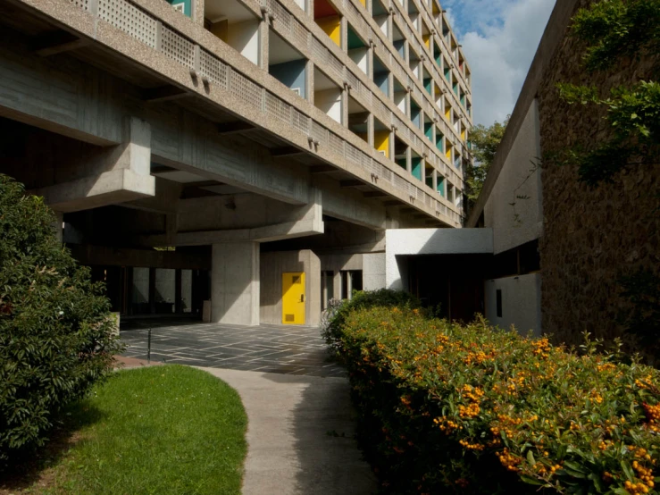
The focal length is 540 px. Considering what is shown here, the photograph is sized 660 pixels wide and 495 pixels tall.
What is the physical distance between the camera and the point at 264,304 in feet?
80.8

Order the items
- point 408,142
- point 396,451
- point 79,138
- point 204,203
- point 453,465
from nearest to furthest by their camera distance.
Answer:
point 453,465, point 396,451, point 79,138, point 204,203, point 408,142

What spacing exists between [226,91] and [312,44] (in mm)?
6859

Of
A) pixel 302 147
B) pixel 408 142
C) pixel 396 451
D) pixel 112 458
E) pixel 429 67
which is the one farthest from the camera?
pixel 429 67

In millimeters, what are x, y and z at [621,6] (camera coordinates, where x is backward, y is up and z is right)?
(-4398, 1956, 2366)

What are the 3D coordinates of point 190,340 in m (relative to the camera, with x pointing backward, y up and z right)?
(-16.47, -2.84, -4.24)

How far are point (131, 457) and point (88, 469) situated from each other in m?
0.43

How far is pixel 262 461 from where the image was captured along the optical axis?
18.6 ft

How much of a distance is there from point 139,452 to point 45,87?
7.77m

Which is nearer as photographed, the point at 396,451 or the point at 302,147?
the point at 396,451

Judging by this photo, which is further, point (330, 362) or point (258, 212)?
point (258, 212)

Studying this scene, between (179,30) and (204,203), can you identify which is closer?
(179,30)

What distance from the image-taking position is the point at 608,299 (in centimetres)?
675

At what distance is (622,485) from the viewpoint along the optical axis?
1.70m

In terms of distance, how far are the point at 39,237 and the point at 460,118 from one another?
150 feet

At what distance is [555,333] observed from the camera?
927cm

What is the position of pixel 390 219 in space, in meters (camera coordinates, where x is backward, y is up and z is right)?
(-28.83, 1.50, 3.24)

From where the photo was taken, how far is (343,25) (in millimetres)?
22094

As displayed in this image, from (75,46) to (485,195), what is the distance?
1421 cm

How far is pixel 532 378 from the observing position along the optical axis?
109 inches

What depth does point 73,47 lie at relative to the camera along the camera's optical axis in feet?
32.1

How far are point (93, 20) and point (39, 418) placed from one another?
7622 millimetres

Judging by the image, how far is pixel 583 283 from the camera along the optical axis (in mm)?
7715
